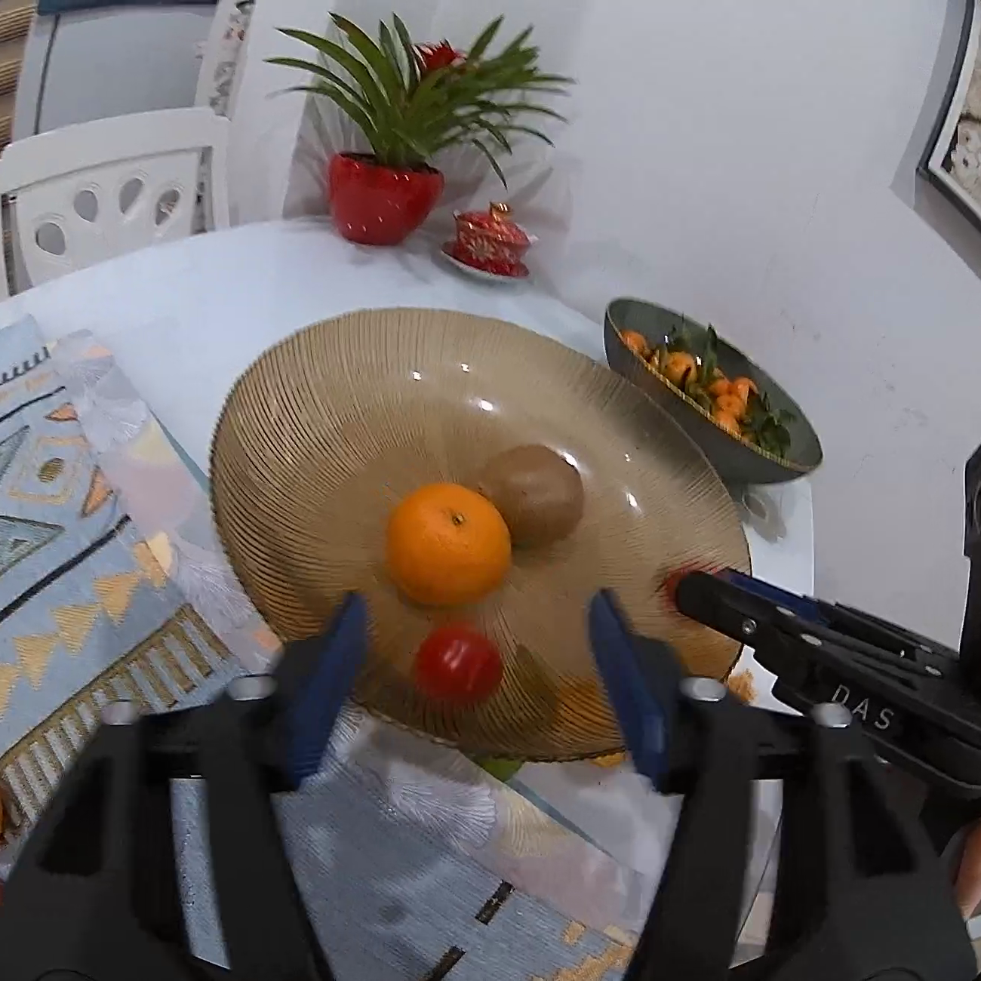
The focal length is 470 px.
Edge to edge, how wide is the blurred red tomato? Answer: The blurred red tomato has a width of 0.033 m.
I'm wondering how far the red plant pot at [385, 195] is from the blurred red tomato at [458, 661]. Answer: From the blurred red tomato to the red plant pot it is 0.531 m.
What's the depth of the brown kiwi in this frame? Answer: Measured from the camera, the brown kiwi is 0.240 m away.
